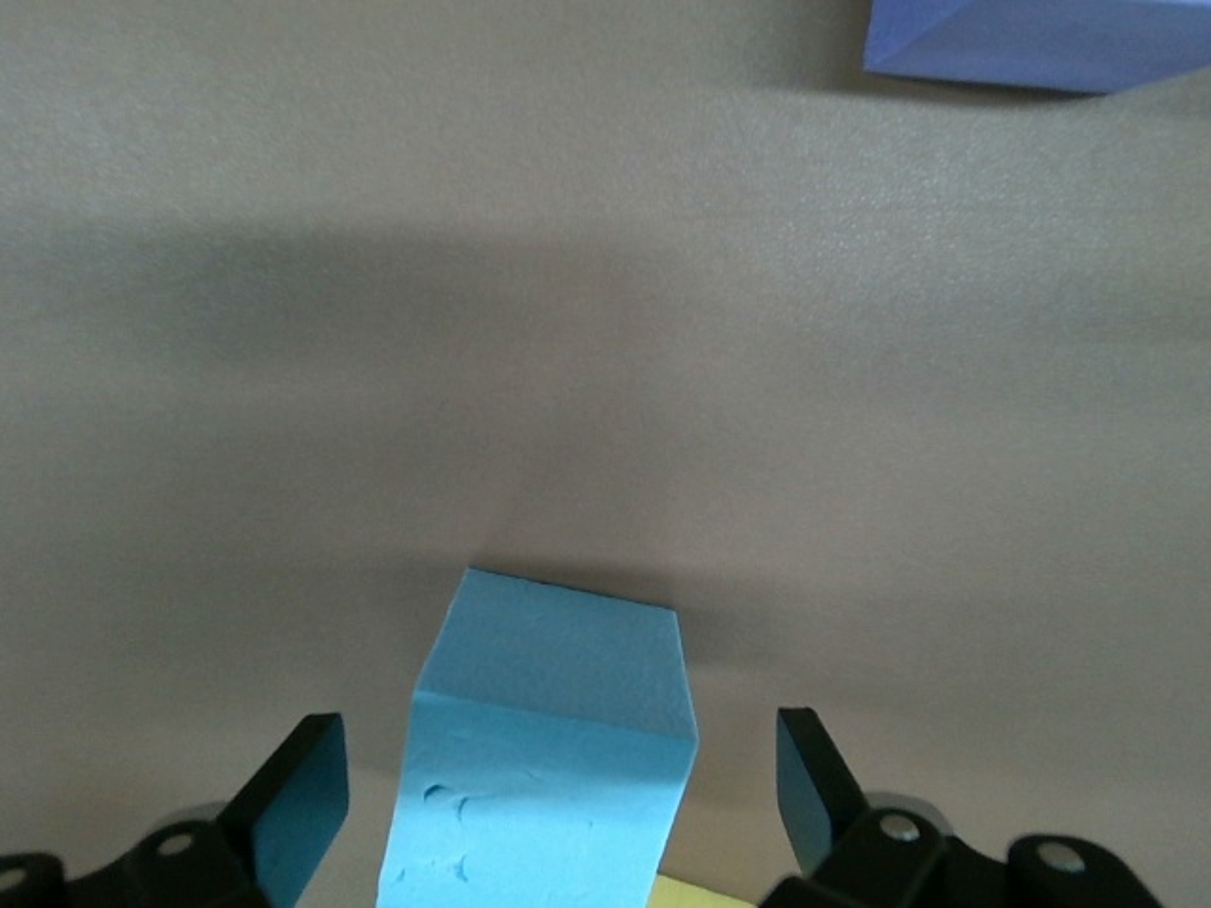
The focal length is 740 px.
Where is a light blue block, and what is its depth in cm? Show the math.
Position in the image: (553, 733)
Edges: (410, 735), (683, 785)
Apparent size = sqrt((683 - 410)^2 + (785 - 735)^2) = 278 px
Actual size: about 5.8 cm
Distance from the camera = focal length * actual size / apparent size = 740 * 5.8 / 278 = 15.4 cm
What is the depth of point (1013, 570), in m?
0.20
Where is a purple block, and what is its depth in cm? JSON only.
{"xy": [1070, 46], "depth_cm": 13.4}
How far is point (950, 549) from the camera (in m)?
0.20
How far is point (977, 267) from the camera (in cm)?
18.0
